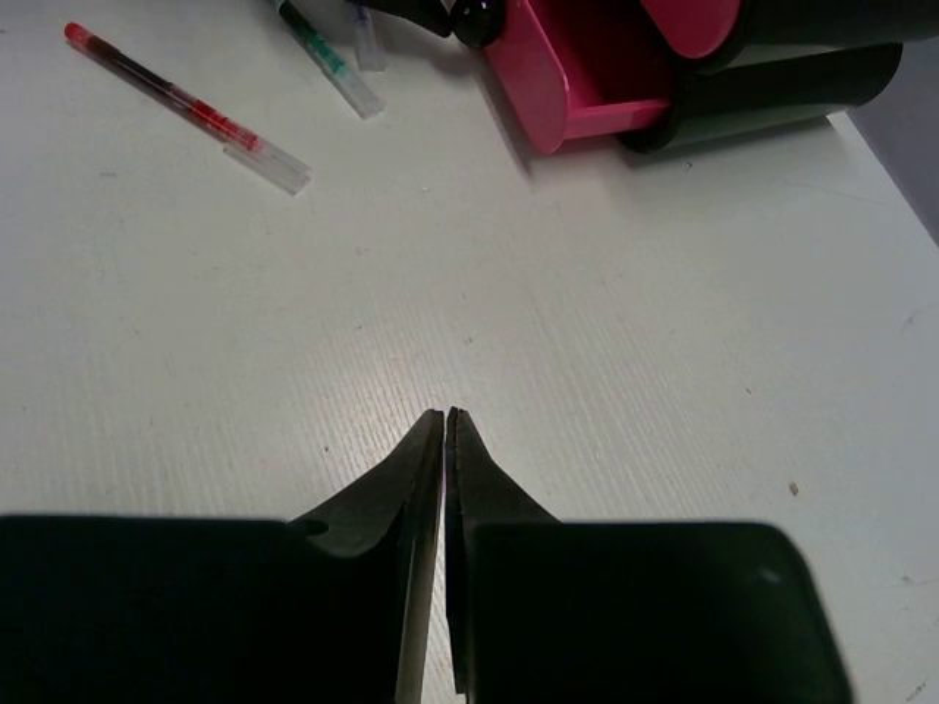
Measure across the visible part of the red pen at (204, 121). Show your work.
Real size ≈ 14.0 cm
Opposite edges: (67, 36), (305, 183)
Apparent size = √((305 - 67)² + (183 - 36)²) = 280 px
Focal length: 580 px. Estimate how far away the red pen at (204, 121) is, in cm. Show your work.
Depth = focal length × real size / apparent size = 580 × 14.0 / 280 = 29.0 cm
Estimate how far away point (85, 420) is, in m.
0.229
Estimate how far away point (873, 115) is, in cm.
43.7
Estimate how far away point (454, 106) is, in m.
0.337
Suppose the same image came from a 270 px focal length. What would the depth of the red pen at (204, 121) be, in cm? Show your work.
Depth = focal length × real size / apparent size = 270 × 14.0 / 280 = 13.5 cm
